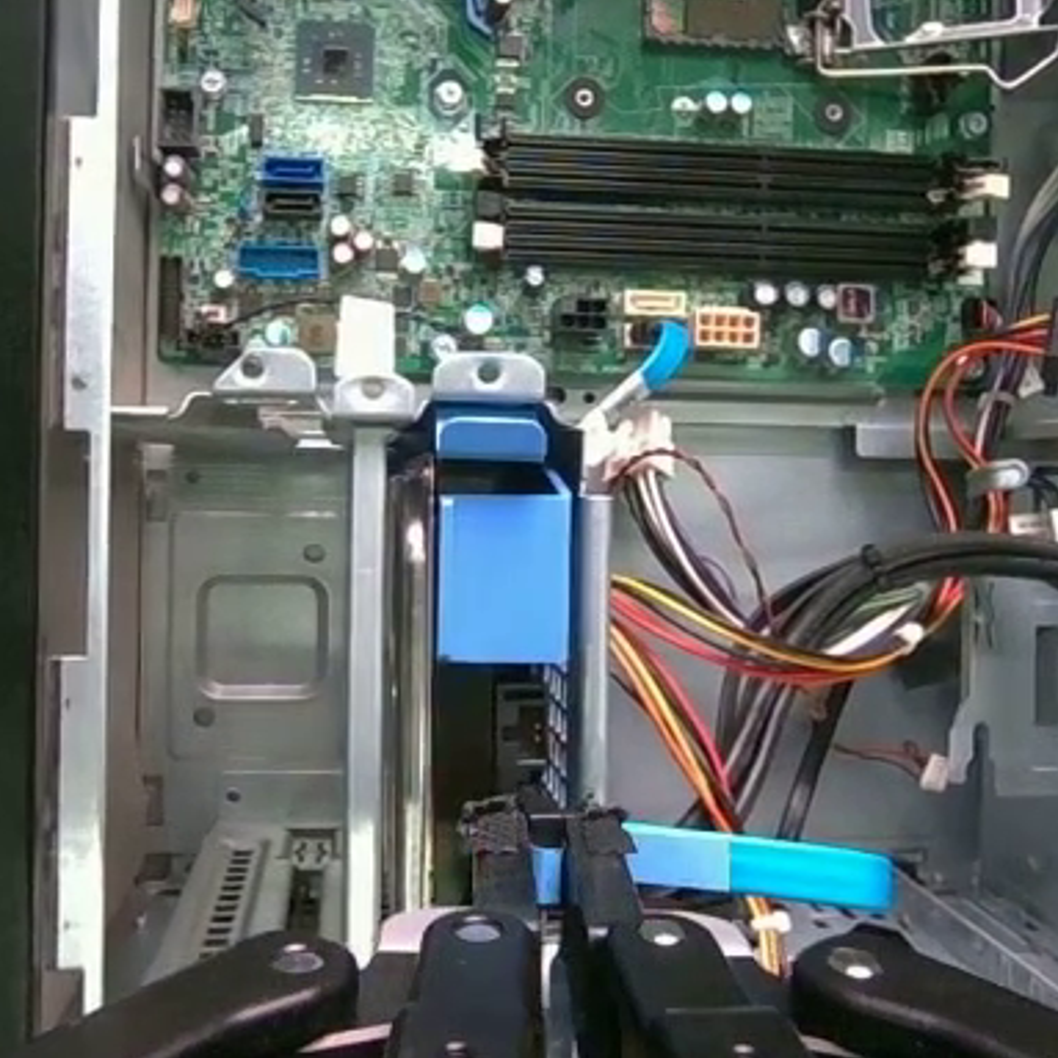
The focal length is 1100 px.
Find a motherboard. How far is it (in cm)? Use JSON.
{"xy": [495, 84], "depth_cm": 31.4}
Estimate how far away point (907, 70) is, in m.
0.318
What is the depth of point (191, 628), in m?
0.319
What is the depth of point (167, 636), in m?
0.317
